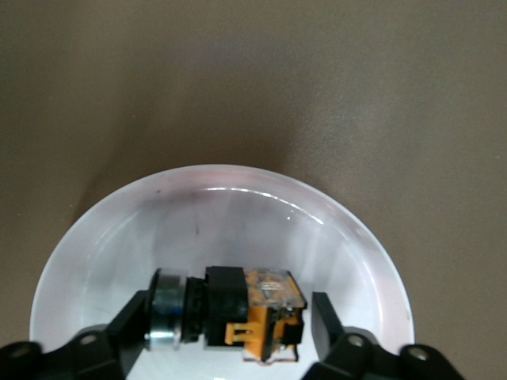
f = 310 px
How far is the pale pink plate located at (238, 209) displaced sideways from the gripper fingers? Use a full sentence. I need to move sideways to line up with the pale pink plate located at (238, 209), and the move is 0.002 m right.
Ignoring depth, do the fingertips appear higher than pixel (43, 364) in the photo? Yes.
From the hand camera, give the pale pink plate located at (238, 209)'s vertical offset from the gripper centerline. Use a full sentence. Looking through the wrist camera, the vertical separation between the gripper's forward line and the pale pink plate located at (238, 209) is 0.051 m up.
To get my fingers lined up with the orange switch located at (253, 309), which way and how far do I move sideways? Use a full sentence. The off-center distance of the orange switch located at (253, 309) from the gripper centerline is 0.010 m right.
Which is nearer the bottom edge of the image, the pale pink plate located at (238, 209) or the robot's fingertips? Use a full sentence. The robot's fingertips are nearer the bottom of the image than the pale pink plate located at (238, 209).
